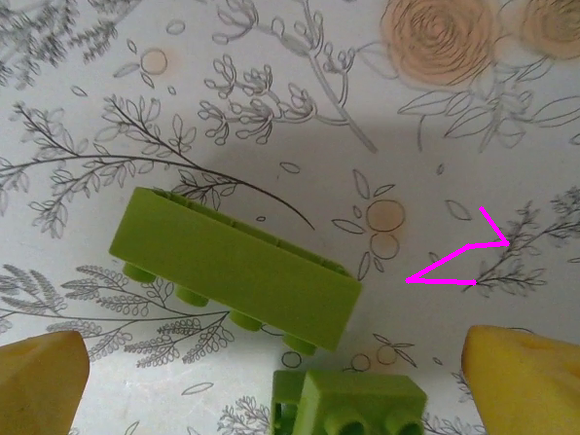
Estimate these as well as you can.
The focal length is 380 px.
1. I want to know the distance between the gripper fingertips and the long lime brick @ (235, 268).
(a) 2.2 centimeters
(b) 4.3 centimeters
(a)
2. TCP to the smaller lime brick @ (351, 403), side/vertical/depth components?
right 1.8 centimeters, down 1.2 centimeters and back 0.6 centimeters
